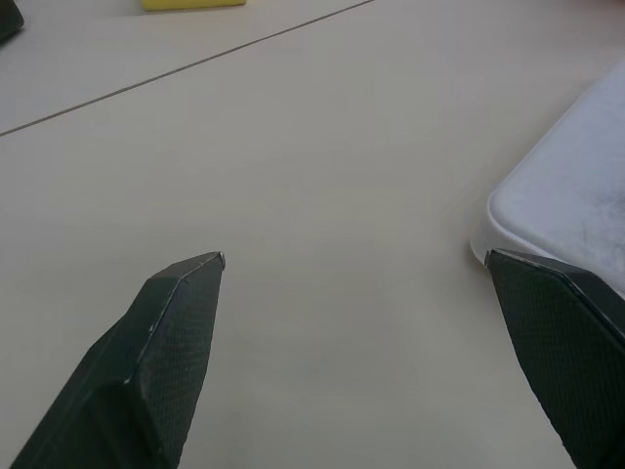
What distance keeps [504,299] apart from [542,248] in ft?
0.213

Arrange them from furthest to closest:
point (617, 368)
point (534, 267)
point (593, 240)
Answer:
point (593, 240) > point (534, 267) > point (617, 368)

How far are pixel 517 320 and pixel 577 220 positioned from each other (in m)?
0.095

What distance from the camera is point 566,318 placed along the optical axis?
0.227 ft

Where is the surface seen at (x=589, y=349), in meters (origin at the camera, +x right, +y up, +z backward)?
(0.046, -0.019, -0.064)

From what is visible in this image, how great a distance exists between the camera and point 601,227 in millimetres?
152

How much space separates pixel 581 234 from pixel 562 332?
10.1 cm

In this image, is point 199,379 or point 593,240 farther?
point 593,240

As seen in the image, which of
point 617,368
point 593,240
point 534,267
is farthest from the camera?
point 593,240

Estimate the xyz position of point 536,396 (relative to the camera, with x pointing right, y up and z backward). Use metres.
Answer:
(0.046, -0.033, -0.078)

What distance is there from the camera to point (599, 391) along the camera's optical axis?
62 mm

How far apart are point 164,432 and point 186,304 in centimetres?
2.2

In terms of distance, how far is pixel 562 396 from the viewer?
7.1cm

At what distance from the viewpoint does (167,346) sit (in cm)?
6.4

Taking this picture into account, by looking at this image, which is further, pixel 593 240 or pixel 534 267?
pixel 593 240

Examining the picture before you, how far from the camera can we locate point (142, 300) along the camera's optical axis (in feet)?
0.223

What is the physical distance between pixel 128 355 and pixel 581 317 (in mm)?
75

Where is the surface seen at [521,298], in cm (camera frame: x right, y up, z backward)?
(4.6, -1.4, -8.5)

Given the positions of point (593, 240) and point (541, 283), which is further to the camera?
point (593, 240)

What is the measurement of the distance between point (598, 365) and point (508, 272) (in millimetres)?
32

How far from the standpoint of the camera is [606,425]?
60mm

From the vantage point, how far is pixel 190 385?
0.239 feet

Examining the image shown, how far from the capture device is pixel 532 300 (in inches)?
3.15
